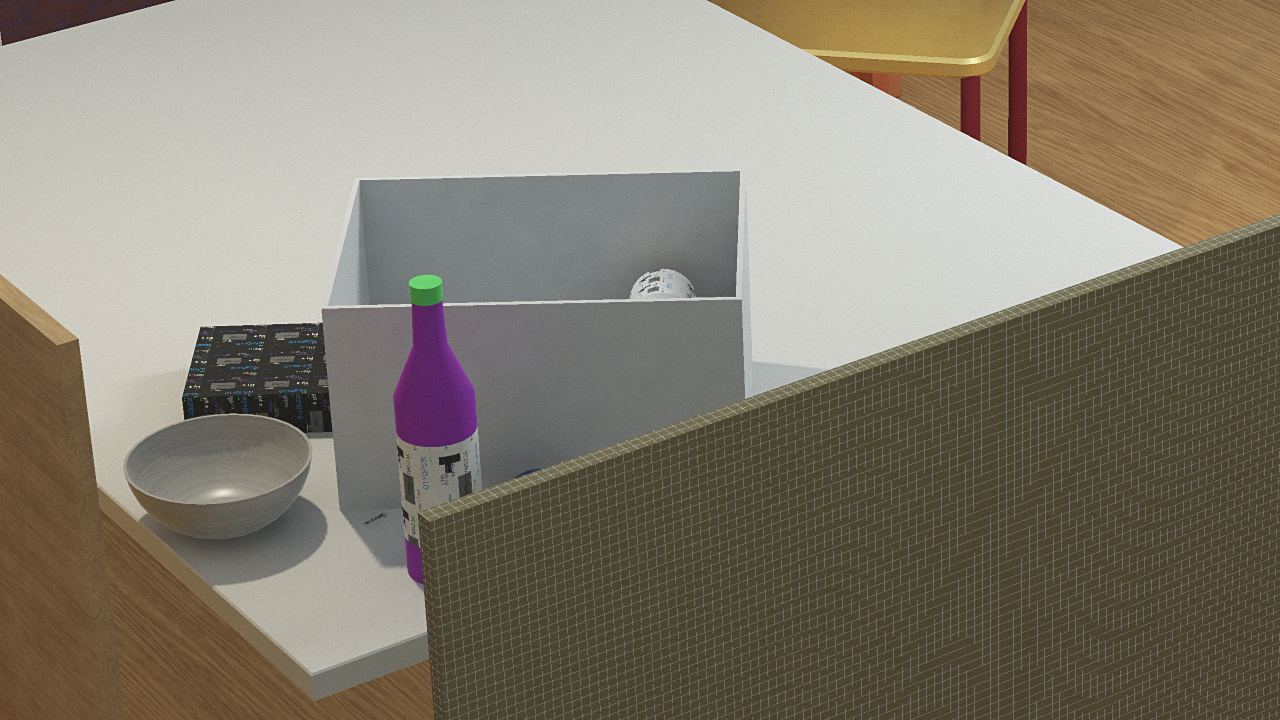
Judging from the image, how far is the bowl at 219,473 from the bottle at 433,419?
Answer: 0.35 m
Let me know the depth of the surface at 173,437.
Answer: 3.72 m
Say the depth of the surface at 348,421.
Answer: 3.65 m
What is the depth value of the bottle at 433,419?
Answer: 3.47 m
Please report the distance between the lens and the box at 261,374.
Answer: 3.86 m
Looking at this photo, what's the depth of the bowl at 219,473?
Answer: 3.73 m
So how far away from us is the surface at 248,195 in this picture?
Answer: 4.37 m
